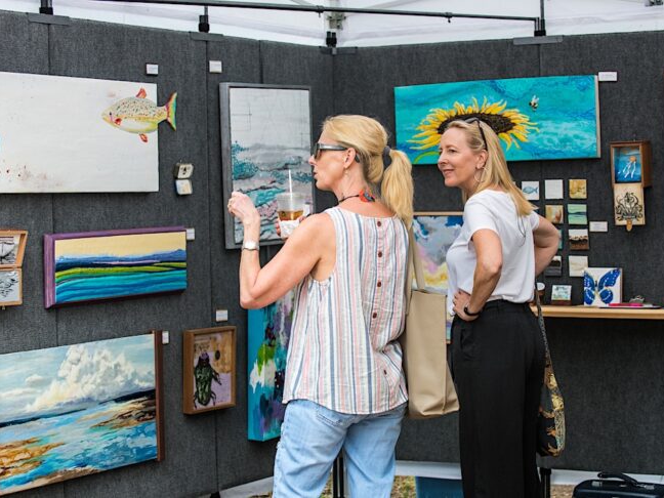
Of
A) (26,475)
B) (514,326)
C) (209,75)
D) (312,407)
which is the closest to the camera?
(312,407)

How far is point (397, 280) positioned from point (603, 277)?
2534mm

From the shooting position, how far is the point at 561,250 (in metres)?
5.35

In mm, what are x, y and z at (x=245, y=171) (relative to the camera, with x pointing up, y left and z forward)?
(372, 416, 5025)

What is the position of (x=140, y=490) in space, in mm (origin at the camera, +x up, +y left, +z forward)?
(-1078, 854, 4675)

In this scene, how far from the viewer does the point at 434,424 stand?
5.63 metres

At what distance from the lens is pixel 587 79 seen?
5211 millimetres

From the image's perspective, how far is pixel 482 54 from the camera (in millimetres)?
5436

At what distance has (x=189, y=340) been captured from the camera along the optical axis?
4821 mm

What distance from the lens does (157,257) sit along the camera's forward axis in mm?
4662

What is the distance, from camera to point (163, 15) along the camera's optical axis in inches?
196

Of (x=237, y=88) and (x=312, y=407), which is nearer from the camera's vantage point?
(x=312, y=407)

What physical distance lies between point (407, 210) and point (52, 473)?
2.09 m

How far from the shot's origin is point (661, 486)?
4.42m

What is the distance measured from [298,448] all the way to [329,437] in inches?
3.5

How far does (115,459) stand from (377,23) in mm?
2815

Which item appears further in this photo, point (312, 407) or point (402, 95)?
point (402, 95)

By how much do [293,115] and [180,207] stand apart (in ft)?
2.67

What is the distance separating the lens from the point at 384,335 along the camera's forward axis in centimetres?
293

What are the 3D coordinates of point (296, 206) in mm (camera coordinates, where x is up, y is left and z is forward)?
(137, 114, 3355)

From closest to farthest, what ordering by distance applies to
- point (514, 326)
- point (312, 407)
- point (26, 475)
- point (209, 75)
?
point (312, 407) → point (514, 326) → point (26, 475) → point (209, 75)

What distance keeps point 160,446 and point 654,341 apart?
249 centimetres
